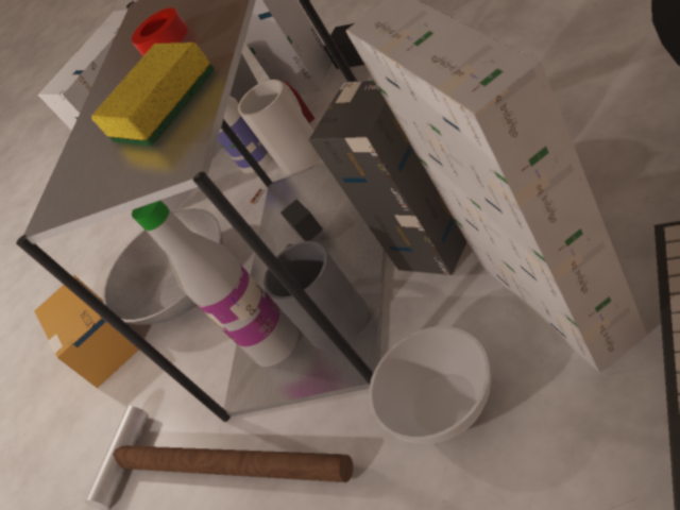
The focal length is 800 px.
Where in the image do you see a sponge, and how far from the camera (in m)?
(153,94), 0.642 m

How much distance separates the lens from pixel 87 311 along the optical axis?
0.971 meters

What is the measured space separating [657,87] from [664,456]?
0.426m

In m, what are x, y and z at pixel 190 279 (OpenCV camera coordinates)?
(-0.143, 0.024, 0.763)

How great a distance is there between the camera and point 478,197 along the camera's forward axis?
2.030ft

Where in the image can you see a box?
[387,181]

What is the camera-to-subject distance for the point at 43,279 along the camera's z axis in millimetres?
1217

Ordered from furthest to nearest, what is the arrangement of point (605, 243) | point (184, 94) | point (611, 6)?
point (611, 6) → point (184, 94) → point (605, 243)

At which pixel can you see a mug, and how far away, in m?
(279, 125), 1.014 m

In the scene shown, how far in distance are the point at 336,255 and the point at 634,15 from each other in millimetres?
456

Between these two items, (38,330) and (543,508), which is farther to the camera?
(38,330)

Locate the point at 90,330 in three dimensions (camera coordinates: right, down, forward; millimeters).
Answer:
(-296, 90, 949)

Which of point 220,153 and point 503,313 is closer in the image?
point 503,313

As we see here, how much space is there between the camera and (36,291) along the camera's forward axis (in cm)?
120.4

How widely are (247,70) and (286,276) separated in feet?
1.814

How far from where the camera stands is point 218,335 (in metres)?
0.943

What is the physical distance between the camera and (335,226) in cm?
95.3

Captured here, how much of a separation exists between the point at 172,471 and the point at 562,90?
606 millimetres

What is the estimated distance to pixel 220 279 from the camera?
76.9 centimetres

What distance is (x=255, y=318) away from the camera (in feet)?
2.659
